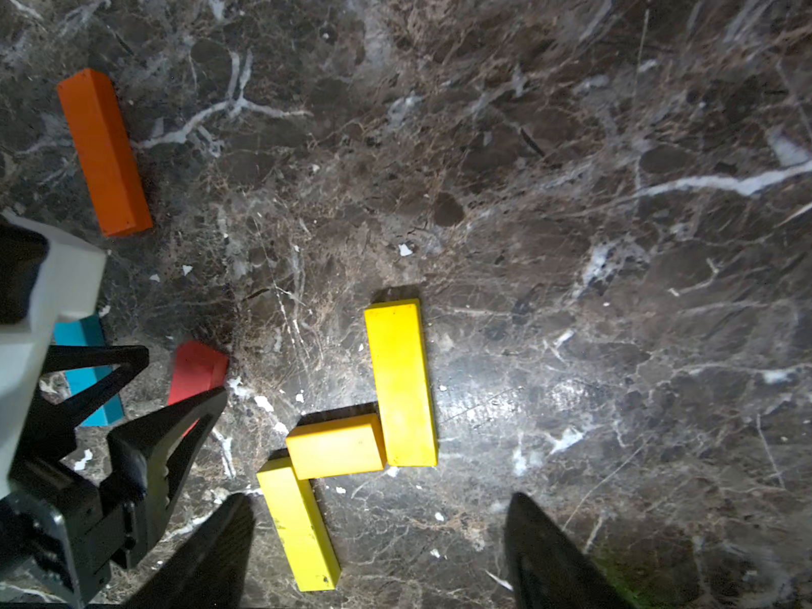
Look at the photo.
### Do I correct left or right to get aligned with the orange block at 104,153?
Relative to the gripper, the orange block at 104,153 is on the left.

### In the wrist cam, what up/down offset separates the end effector's pointing axis from the orange block at 104,153?
In the wrist camera image, the vertical offset of the orange block at 104,153 from the gripper's pointing line is 75 mm up.

### Need depth of the orange block at 104,153 from the camera.
The orange block at 104,153 is at a depth of 215 mm.

